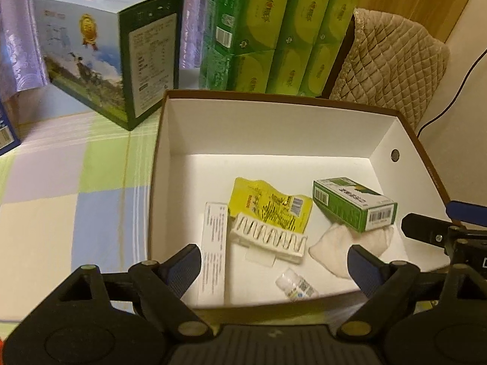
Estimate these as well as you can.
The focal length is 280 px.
[request] depth from camera for the table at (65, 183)
Tell me briefly.
[reply] The camera is separated from the table by 31.6 centimetres.
[request] What is the longest measurement of the white blister strip? Use a full sentence.
[reply] The length of the white blister strip is about 8.7 centimetres.
[request] Estimate depth: the small white bottle. Use a full sentence.
[reply] Seen from the camera, the small white bottle lies at a depth of 31.1 centimetres.
[request] From this vantage point, how far off is the flat white packet? Use a full sentence.
[reply] The flat white packet appears at a camera distance of 29.4 centimetres.
